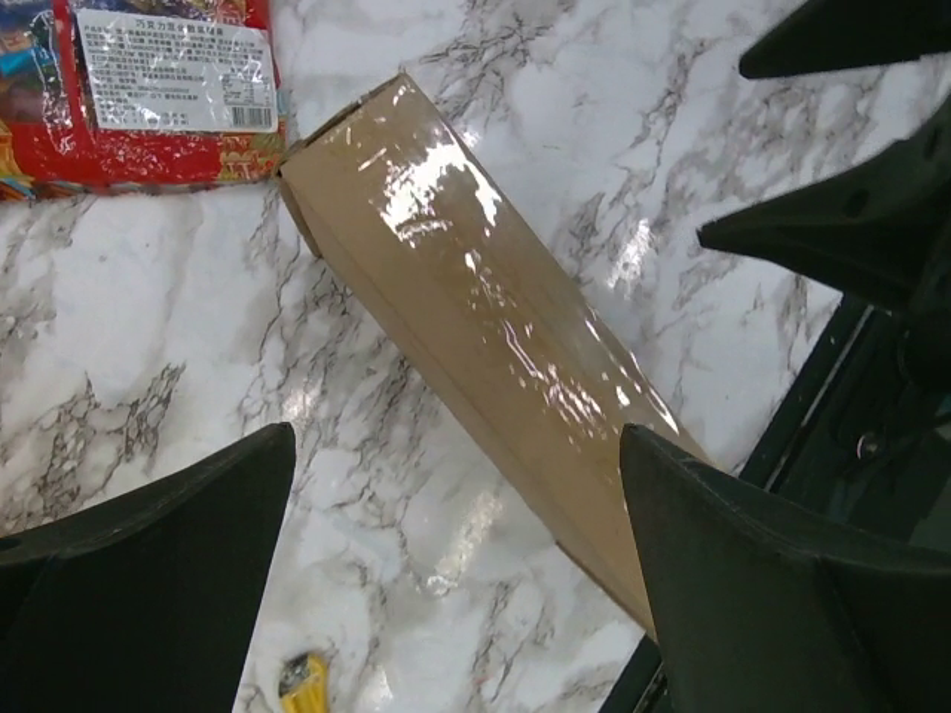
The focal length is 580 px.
If the arm picks up the red snack pack seen at [130, 95] and sets it down on the yellow utility knife seen at [302, 689], is its sideways motion in the image rightward?
=> Yes.
If you covered the half of the photo that does show the yellow utility knife seen at [302, 689], which half would stay visible, right or left?
=> Right.
Which way, left or right, should you tell someone standing in front of the camera and facing it to turn so the red snack pack seen at [130, 95] is straight ahead?
=> Right.
